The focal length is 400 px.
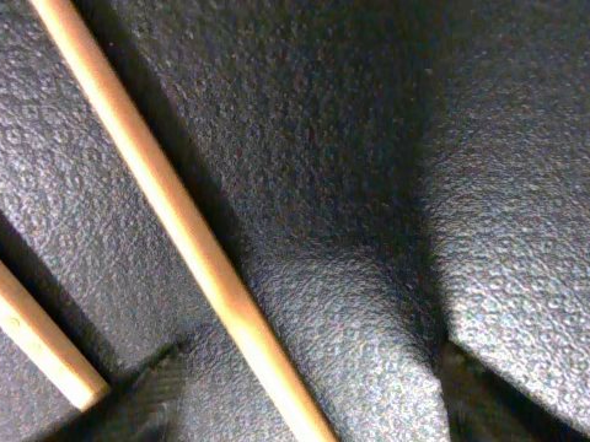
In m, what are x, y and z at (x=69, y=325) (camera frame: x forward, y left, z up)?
(0.098, 0.054, -0.025)

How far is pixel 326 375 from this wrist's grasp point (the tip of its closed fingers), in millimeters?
7

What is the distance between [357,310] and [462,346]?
0.080 ft

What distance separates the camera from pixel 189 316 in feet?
0.31

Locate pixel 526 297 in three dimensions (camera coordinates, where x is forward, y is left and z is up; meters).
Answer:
(0.089, -0.053, -0.018)

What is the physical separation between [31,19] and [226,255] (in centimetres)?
5.7

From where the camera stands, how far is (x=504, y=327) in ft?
0.30

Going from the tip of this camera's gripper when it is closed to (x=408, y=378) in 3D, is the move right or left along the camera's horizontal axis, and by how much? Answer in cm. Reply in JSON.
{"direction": "right", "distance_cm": 2.4}

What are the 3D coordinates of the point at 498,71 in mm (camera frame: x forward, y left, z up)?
(73, -38, 28)

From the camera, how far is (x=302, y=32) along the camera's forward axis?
73 millimetres

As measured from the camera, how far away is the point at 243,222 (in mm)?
86

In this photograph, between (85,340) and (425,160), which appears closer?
(425,160)

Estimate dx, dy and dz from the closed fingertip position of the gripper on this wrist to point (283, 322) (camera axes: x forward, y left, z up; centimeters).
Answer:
(-0.1, 0.7, 1.0)

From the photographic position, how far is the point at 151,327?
9.7cm

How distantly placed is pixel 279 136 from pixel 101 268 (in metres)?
0.05

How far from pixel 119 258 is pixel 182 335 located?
24mm

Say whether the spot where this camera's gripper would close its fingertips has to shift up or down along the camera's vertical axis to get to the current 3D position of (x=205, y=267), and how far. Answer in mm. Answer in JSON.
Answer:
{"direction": "up", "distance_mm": 24}

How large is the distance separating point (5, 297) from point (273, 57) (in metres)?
0.08

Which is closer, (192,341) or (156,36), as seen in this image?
(156,36)

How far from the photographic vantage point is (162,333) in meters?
0.10

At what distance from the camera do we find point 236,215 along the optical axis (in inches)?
3.37

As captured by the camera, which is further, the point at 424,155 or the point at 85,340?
the point at 85,340

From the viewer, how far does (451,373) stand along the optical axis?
8.3 cm

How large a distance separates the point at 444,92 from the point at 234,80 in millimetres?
40

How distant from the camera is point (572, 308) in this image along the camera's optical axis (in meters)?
0.09
